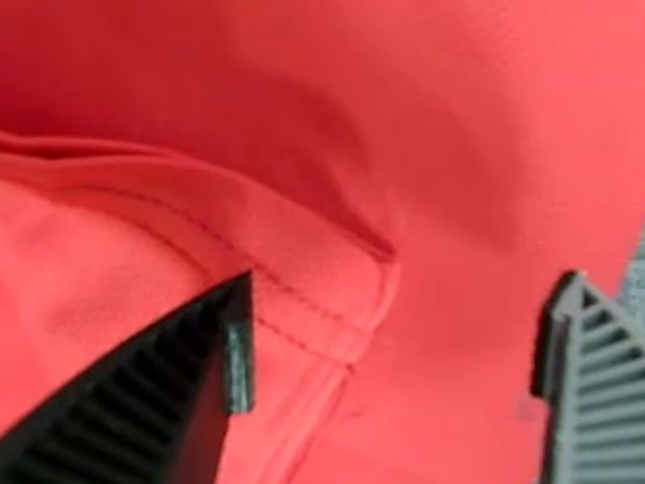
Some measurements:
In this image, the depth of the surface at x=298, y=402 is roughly 159 mm.
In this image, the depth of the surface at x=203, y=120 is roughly 149 mm.
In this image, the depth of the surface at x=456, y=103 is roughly 144 mm.
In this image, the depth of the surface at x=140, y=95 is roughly 148 mm.
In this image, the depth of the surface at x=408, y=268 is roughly 155 mm.
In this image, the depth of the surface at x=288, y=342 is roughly 155 mm.
